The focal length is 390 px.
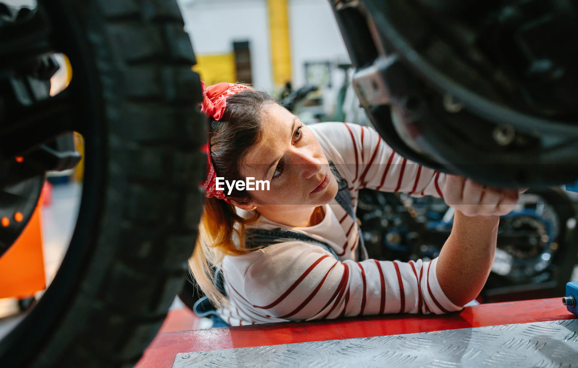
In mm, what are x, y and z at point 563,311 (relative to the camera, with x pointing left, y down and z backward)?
(-450, 209, -633)

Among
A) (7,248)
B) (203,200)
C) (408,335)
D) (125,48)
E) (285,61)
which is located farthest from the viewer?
(285,61)

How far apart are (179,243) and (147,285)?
43mm

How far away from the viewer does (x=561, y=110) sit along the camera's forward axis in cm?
33

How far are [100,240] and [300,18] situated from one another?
602cm

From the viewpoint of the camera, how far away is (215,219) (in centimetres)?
71

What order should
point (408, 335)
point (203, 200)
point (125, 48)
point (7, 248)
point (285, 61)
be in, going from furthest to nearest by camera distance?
point (285, 61)
point (408, 335)
point (7, 248)
point (203, 200)
point (125, 48)

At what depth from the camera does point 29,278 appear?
1733 mm

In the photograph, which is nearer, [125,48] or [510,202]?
[125,48]

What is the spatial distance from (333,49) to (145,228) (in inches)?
235

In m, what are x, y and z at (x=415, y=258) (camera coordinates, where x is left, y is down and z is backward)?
(-0.55, 0.33, -1.68)

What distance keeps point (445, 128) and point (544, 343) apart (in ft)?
1.29

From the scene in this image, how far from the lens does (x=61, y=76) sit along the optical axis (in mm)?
3330

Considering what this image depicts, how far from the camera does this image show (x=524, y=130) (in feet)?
1.05

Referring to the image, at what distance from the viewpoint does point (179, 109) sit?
330 millimetres

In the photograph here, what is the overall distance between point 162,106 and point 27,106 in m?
0.13

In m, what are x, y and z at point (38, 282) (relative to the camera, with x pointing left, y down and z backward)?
(1.15, 0.45, -1.76)

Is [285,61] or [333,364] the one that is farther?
[285,61]

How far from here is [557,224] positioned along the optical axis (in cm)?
165

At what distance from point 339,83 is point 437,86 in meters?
4.61

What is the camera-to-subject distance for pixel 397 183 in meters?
0.79

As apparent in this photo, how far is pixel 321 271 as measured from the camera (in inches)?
25.9

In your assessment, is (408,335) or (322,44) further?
(322,44)
